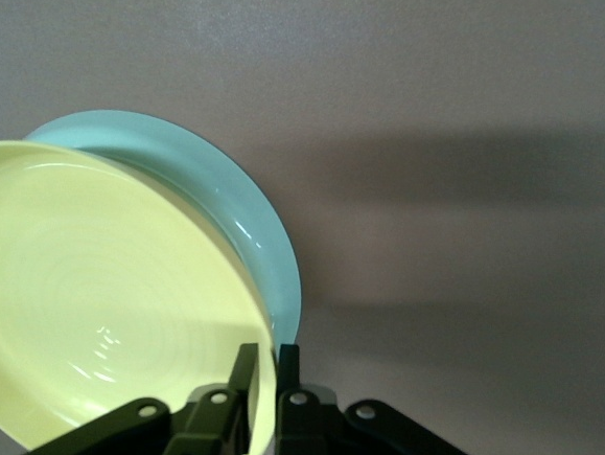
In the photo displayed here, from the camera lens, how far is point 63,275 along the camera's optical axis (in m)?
0.174

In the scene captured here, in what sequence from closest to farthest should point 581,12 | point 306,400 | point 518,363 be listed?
point 306,400 → point 581,12 → point 518,363

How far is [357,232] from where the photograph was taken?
0.181m

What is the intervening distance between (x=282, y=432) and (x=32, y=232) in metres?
0.138

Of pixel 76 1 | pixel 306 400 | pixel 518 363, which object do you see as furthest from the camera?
pixel 518 363

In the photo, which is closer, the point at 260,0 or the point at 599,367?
the point at 260,0

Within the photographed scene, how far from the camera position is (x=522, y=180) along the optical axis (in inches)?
6.37

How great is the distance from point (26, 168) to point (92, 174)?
0.091 feet

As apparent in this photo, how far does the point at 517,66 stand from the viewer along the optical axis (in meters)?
0.150

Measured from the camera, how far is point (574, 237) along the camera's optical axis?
16.6 cm

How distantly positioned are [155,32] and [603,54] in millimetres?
172

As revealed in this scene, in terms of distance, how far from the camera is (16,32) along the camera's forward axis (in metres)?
0.176

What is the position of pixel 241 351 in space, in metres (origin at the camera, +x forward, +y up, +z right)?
(0.149, -0.046, -0.022)

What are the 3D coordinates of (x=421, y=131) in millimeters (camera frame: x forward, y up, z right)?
(162, 39, 48)

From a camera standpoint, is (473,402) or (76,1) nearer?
(76,1)

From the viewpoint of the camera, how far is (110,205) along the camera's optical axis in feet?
0.517

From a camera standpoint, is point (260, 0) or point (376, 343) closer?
point (260, 0)

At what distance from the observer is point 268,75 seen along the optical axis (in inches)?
6.51

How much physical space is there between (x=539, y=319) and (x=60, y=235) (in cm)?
21.1

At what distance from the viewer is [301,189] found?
0.178 metres

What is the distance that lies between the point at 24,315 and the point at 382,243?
0.169 meters

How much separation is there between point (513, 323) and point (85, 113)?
21.7cm

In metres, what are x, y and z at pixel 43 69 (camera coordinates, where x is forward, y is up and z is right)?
(0.180, 0.072, -0.118)
